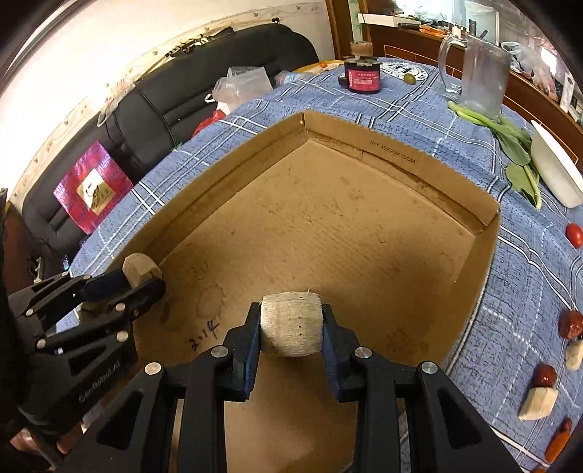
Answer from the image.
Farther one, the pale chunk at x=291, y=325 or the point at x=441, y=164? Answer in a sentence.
Of the pale chunk at x=291, y=325 and the point at x=441, y=164, the one farther from the camera is the point at x=441, y=164.

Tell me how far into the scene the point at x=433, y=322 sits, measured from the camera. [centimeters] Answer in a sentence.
The point at x=433, y=322 lies at roughly 11.6 centimeters from the camera.

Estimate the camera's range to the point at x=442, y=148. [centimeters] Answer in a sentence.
The range from the camera to the point at x=442, y=148 is 16.2 centimeters.

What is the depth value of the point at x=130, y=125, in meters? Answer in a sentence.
Looking through the camera, the point at x=130, y=125 is about 0.675 meters away.

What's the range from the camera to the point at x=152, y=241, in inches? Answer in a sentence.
Relative to the camera, the point at x=152, y=241 sits at a depth of 6.7 inches.

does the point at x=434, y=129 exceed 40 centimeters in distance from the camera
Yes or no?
no

